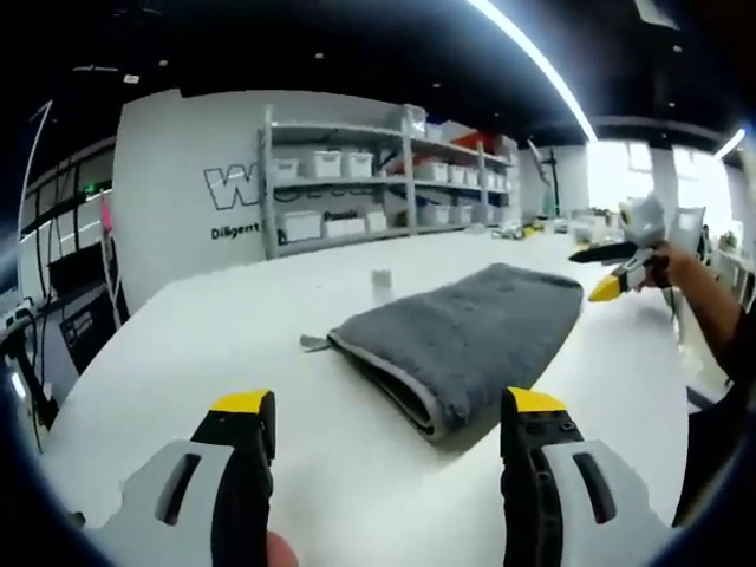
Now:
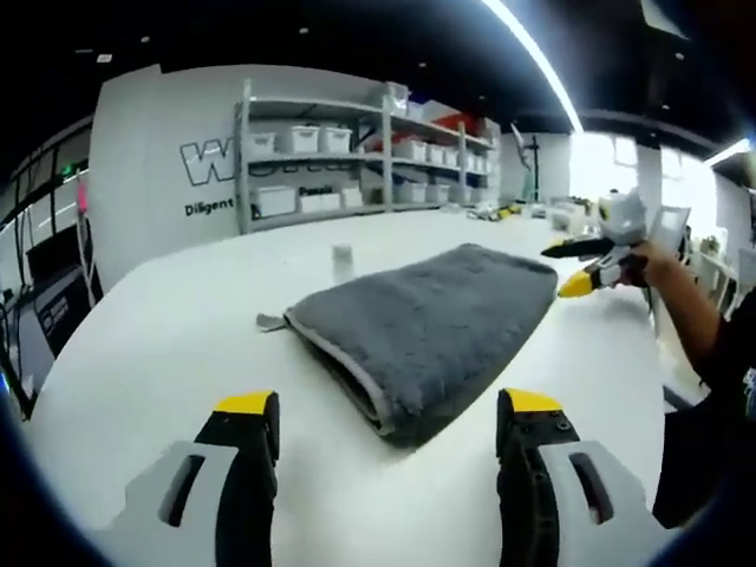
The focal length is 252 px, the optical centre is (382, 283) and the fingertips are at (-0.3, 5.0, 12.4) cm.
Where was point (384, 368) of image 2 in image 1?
[434, 378]
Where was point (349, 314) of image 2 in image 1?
[393, 333]
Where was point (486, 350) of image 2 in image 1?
[521, 361]
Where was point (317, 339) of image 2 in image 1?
[366, 355]
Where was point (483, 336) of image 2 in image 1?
[518, 349]
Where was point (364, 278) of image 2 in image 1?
[404, 299]
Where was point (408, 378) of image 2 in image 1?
[455, 387]
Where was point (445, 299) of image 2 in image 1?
[481, 317]
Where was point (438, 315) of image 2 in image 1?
[476, 332]
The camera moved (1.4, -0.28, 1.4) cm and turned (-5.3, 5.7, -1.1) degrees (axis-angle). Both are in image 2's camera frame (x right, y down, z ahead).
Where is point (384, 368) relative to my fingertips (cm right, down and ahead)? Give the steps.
In image 1: (434, 378)
Lens distortion: too large to triangulate
Estimated depth ≈ 13.9 cm
Right of the camera ≈ 0.1 cm
Down from the camera ≈ 4.9 cm
Offset = (right, down, depth) - fingertips = (0.1, 4.9, 13.9) - (-0.3, 5.0, 12.4) = (0.4, -0.1, 1.5) cm
Between the fingers? maybe
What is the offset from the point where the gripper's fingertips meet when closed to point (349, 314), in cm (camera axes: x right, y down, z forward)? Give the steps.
In image 1: (393, 333)
Lens distortion: too large to triangulate
Estimated depth ≈ 20.4 cm
Right of the camera = (x - centre x) × depth / focal length = (349 - 382) × 20.4 / 252 = -2.7 cm
Down from the camera = (y - centre y) × depth / focal length = (314 - 283) × 20.4 / 252 = 2.5 cm
Offset = (right, down, depth) - fingertips = (-2.7, 2.5, 20.4) - (-0.3, 5.0, 12.4) = (-2.4, -2.5, 8.0) cm
Between the fingers? no
